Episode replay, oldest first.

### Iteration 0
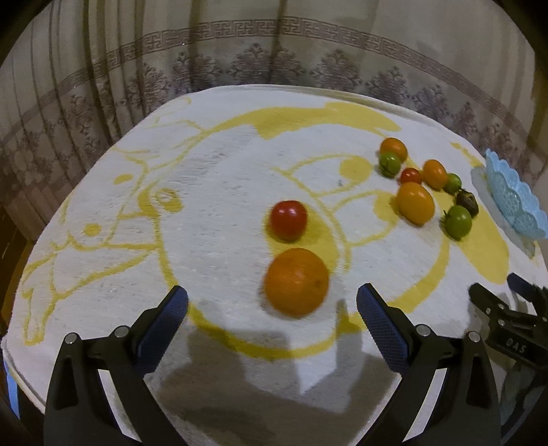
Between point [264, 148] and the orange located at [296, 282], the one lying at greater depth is point [264, 148].
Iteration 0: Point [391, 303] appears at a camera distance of 12.6 centimeters.
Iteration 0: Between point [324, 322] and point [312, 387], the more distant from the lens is point [324, 322].

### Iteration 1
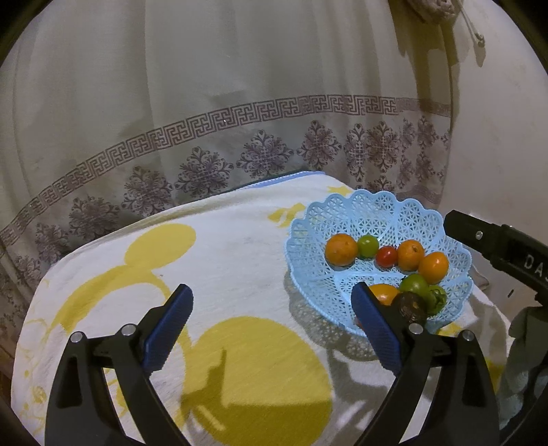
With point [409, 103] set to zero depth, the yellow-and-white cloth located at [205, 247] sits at -23.1 centimeters.
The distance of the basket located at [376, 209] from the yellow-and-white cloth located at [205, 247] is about 26.4 centimeters.
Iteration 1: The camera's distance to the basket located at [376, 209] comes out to 27.4 centimeters.
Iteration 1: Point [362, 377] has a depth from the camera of 13.7 centimeters.
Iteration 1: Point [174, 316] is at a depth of 9.0 centimeters.
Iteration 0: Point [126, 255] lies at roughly 13.6 centimeters from the camera.
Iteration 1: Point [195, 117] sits 39.2 centimeters from the camera.
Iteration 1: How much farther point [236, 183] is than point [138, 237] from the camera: 15.3 centimeters.
